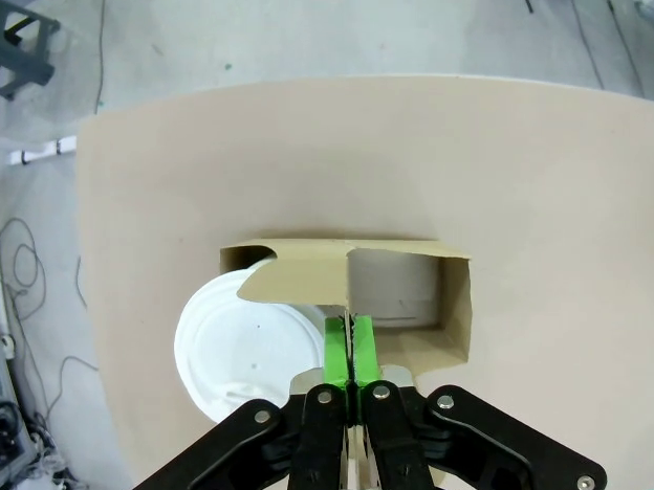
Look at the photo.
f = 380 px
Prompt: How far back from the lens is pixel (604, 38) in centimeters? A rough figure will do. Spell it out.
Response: One hundred twelve centimetres.

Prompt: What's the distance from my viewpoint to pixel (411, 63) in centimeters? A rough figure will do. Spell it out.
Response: One hundred nineteen centimetres.

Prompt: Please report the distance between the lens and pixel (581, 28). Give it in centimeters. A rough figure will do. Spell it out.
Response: One hundred thirteen centimetres.

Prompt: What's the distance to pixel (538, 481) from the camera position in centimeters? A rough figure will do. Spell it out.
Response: Seven centimetres.

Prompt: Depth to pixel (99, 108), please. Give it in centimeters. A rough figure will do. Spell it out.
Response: One hundred twenty-six centimetres.

